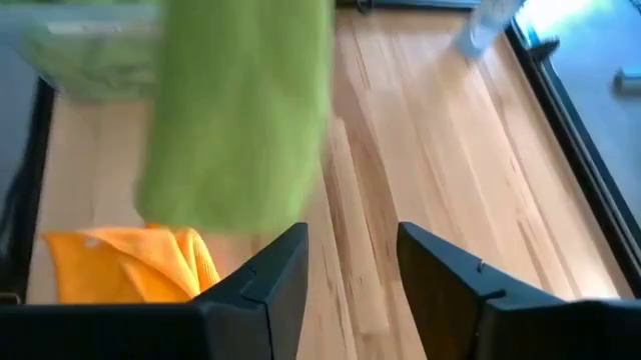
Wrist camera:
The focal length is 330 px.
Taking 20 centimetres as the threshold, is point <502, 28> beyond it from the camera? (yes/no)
Yes
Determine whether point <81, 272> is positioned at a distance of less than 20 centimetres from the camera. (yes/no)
No
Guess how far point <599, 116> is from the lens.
187.5 centimetres
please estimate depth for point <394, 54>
54.1 centimetres
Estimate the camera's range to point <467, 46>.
55.7 centimetres
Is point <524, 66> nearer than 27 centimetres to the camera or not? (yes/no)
No
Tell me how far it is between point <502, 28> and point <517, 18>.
13.3 centimetres
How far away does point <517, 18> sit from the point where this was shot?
60.9 centimetres
